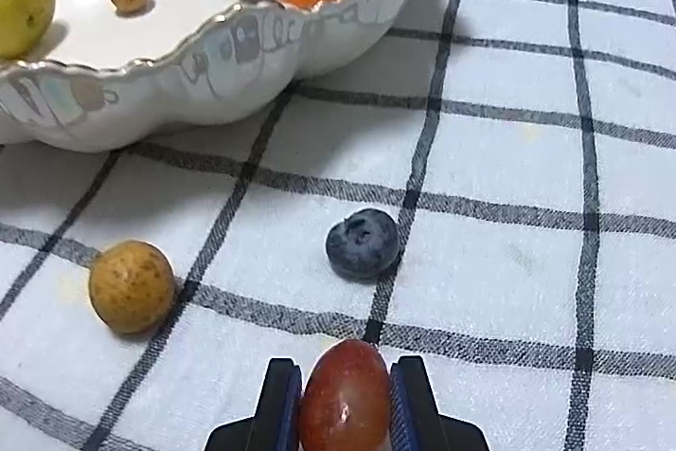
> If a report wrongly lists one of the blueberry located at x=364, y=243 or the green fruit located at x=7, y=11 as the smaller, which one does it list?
The green fruit.
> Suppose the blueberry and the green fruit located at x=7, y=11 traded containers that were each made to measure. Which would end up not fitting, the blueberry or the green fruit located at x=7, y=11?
The green fruit.
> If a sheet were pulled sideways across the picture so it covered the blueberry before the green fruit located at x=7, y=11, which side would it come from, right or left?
Right.
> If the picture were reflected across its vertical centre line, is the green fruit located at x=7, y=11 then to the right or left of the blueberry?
Right.
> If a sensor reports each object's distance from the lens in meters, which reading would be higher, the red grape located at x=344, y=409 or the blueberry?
The blueberry.
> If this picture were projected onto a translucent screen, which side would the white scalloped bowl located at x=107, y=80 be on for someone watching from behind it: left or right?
Right.
